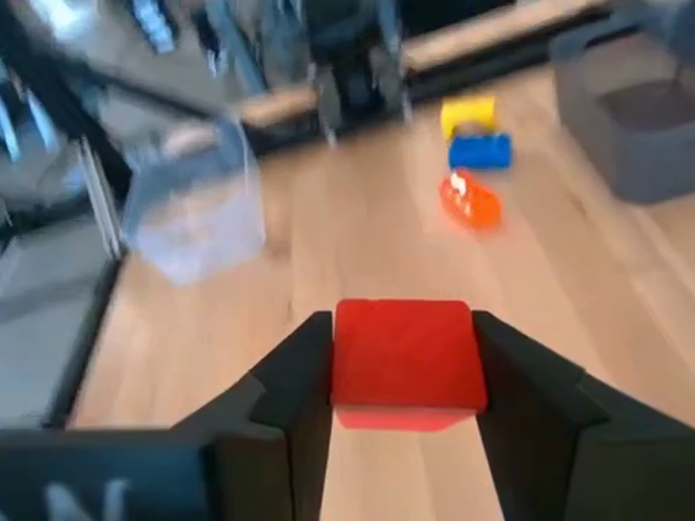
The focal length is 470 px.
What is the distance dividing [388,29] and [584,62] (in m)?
0.239

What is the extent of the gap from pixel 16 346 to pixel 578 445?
2188 millimetres

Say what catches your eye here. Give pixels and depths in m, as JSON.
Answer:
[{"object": "red block", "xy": [409, 363], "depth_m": 0.091}]

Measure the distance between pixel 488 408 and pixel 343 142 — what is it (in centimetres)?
57.4

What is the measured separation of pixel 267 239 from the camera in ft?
1.776

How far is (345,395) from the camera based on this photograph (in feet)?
0.288

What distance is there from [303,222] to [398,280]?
0.509 ft

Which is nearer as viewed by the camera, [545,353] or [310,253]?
[545,353]

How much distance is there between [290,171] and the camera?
2.043ft

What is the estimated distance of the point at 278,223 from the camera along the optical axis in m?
0.556

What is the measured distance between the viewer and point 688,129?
344mm

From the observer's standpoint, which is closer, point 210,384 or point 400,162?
point 210,384

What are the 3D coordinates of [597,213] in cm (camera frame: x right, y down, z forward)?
(22.7, -4.3, 41.8)

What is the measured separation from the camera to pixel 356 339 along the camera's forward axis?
0.309ft

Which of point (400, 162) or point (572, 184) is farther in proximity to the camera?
point (400, 162)

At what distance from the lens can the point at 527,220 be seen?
43.8 centimetres

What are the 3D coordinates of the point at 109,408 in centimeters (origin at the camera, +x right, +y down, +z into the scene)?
(-22.7, 14.2, 44.6)

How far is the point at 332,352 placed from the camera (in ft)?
0.303
